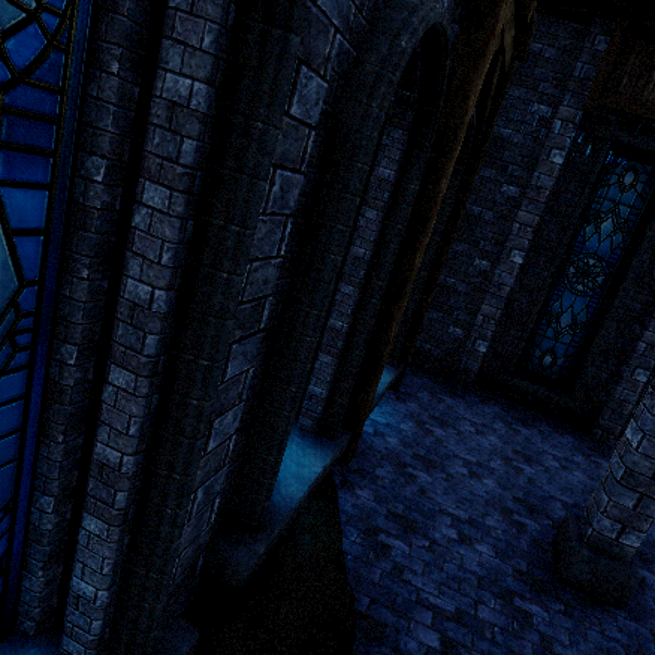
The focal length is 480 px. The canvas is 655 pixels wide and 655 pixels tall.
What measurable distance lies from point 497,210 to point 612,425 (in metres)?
4.85

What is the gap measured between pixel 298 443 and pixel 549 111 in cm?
753

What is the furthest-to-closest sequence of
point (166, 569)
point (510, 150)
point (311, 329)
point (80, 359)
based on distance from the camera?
point (510, 150) → point (311, 329) → point (166, 569) → point (80, 359)

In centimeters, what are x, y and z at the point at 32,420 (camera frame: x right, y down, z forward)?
(-129, 41, 227)

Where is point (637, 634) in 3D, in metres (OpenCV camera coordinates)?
(3.21, 3.17, 4.64)

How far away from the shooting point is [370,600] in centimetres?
430

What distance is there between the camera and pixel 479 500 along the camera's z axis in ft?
20.3

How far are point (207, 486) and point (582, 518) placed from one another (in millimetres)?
4442

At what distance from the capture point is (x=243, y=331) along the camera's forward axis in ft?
9.04

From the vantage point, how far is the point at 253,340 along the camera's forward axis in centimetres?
293

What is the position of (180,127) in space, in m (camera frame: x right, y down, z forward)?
(-0.52, -0.73, 1.81)

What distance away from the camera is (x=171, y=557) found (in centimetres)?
248

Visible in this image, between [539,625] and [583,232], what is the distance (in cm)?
720

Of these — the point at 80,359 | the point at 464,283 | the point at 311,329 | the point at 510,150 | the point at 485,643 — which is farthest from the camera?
the point at 464,283

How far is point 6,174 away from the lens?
1749mm

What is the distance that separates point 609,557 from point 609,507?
0.58 m

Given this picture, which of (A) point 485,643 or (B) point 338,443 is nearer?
(A) point 485,643

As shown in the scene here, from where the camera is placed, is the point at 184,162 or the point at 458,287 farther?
the point at 458,287

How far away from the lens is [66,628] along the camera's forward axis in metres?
2.63

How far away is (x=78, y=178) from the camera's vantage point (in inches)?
78.3

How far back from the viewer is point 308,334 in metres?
3.33

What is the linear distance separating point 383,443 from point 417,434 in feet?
2.67

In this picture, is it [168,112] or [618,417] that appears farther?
[618,417]
